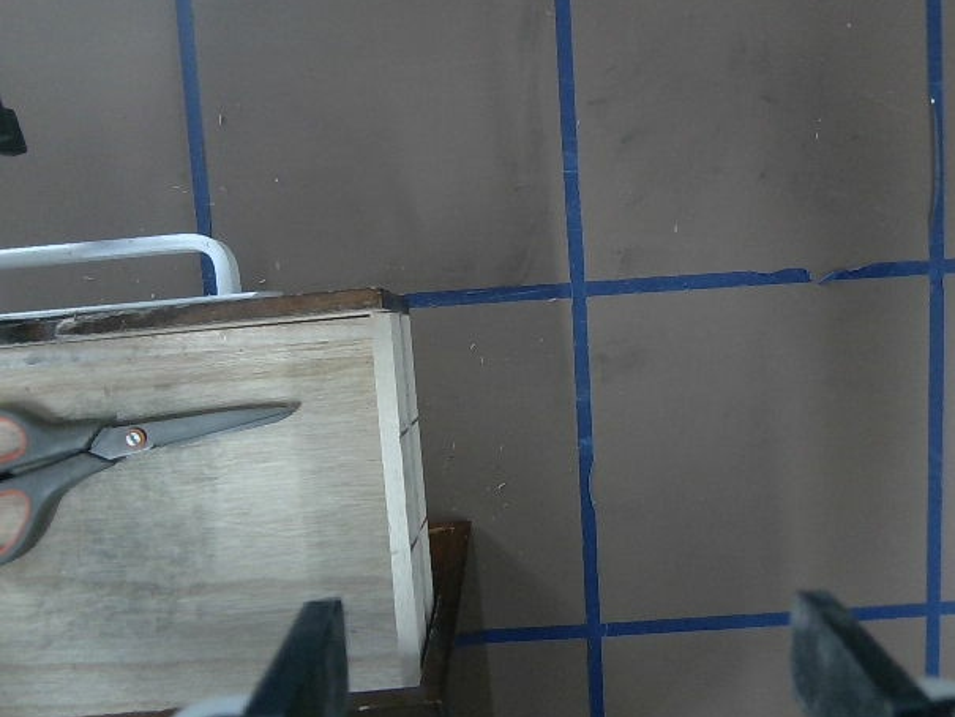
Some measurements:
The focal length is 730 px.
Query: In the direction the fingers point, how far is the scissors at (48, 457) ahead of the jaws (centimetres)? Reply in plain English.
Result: Depth-wise, along the approach, the scissors at (48, 457) lies in front of the fingers by 20.3 cm.
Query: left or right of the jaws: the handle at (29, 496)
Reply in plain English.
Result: Horizontally, the handle at (29, 496) is offset from the gripper to the left.
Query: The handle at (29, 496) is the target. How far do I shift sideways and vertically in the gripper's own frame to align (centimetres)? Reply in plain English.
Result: In the gripper frame, pointing the fingers straight at the handle at (29, 496) calls for a shift of 25.5 cm to the left and 3.8 cm down.
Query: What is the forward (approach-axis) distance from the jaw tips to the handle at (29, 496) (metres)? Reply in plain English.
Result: The remaining forward travel before the fingers are even with the handle at (29, 496) is 0.201 m.
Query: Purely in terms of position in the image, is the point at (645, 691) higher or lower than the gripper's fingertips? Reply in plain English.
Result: In the image, the point at (645, 691) appears lower than the gripper's fingertips.
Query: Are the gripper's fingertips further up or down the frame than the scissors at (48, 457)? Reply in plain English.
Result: The gripper's fingertips are further down in the frame.
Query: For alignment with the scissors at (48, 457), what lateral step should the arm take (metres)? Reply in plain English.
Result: The sideways correction needed to align the end effector with the scissors at (48, 457) is 0.245 m to the left.
